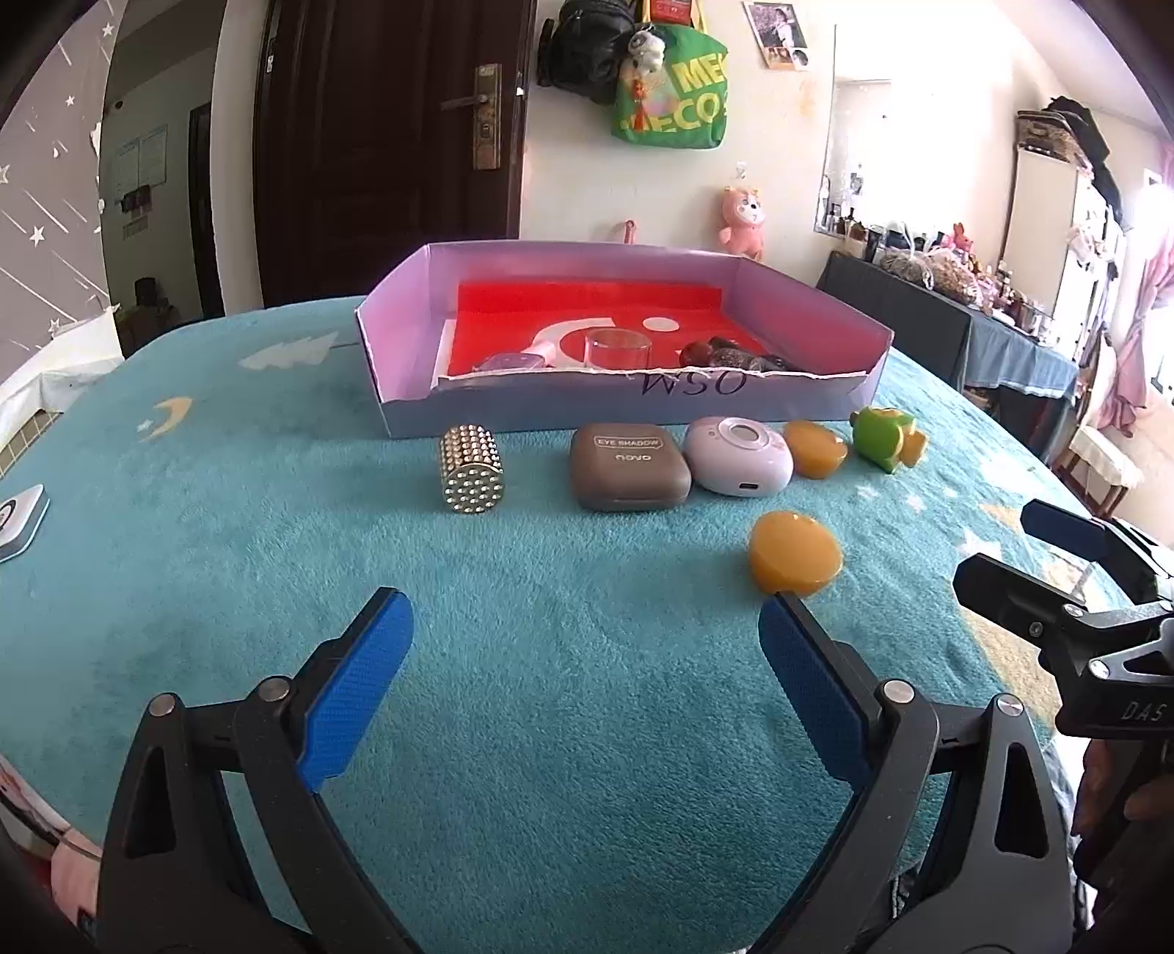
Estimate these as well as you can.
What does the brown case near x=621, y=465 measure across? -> about 1.9 in
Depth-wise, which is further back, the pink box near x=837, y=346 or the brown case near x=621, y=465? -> the pink box
